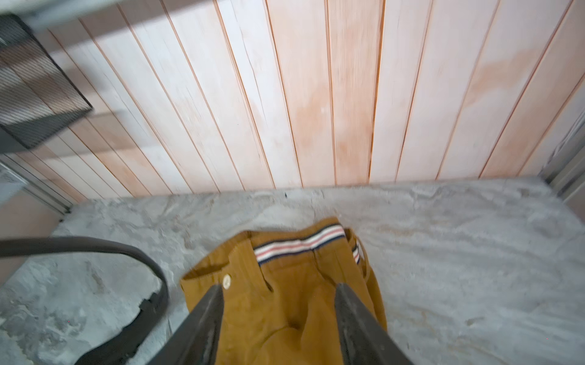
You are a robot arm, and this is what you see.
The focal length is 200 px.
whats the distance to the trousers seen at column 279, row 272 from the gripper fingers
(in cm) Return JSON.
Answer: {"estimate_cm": 12.7}
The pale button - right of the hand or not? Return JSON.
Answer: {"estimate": false}
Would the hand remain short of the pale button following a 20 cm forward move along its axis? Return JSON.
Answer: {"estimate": false}
